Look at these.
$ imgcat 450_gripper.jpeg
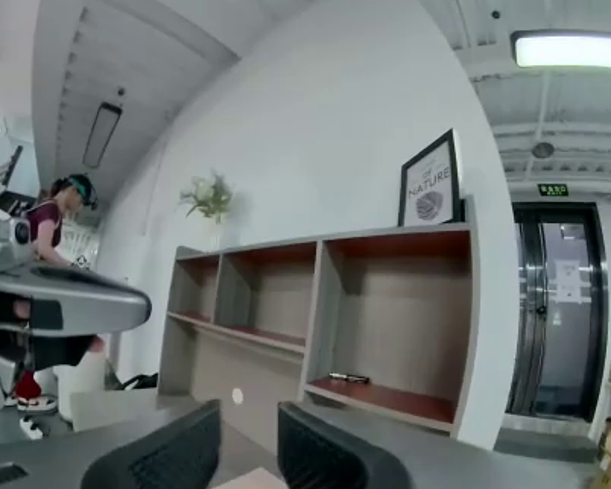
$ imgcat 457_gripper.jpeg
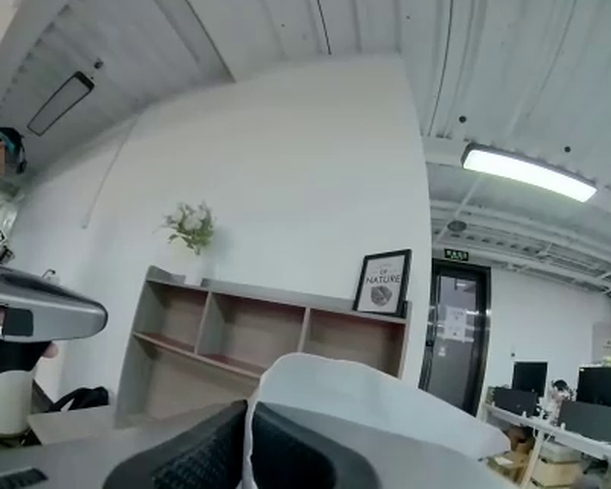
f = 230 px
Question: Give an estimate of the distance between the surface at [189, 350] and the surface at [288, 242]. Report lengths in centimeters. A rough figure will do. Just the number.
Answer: 51

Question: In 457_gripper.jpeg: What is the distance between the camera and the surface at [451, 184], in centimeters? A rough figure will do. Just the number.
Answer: 227

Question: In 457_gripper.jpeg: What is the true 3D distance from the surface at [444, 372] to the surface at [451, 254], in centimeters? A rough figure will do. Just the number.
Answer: 165

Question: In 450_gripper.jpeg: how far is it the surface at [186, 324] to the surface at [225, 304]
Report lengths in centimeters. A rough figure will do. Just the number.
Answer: 33

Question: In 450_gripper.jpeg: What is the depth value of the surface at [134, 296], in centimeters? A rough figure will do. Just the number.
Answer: 13

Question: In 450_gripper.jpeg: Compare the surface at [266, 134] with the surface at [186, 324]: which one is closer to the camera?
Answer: surface at [186, 324]

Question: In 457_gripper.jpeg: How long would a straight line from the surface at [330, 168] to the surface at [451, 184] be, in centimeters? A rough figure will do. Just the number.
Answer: 194

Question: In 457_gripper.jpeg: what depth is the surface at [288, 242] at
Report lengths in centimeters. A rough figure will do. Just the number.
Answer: 84

